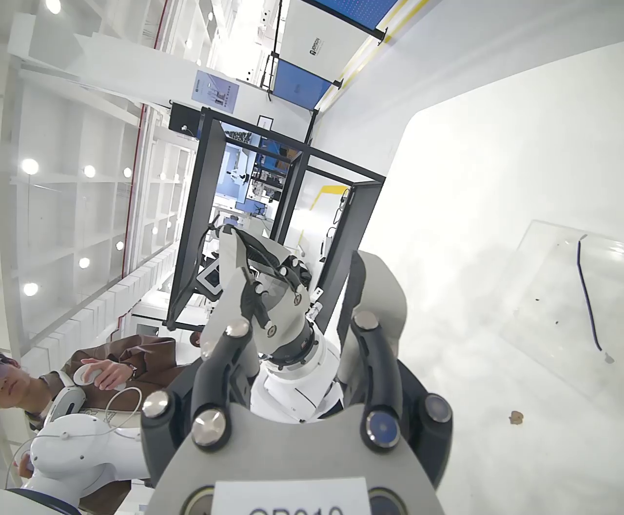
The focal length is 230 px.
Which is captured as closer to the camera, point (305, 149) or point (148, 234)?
point (305, 149)

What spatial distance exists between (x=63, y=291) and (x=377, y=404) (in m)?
4.865

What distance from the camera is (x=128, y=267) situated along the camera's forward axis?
4.479 metres

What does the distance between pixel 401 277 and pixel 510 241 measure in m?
0.174

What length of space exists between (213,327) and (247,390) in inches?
1.02

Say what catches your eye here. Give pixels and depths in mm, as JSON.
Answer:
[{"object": "single brown crumb", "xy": [516, 418], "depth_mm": 195}]

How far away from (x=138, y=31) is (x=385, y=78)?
3794mm

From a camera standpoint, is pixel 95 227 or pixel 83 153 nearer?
pixel 83 153

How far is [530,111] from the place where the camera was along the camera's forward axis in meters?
0.241

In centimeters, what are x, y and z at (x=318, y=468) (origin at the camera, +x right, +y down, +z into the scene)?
(0.3, 4.8, 5.1)

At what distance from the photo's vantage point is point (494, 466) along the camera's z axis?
0.653ft

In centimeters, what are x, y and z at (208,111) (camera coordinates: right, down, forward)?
(-29.9, -43.3, 70.0)

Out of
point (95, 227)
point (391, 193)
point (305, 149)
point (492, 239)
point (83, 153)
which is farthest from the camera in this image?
point (95, 227)

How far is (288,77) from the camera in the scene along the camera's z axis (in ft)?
9.350

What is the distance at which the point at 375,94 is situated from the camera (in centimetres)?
213.9

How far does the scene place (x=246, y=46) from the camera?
399.8 centimetres

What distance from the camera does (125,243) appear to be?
14.480 feet

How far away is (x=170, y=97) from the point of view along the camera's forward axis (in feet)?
9.964
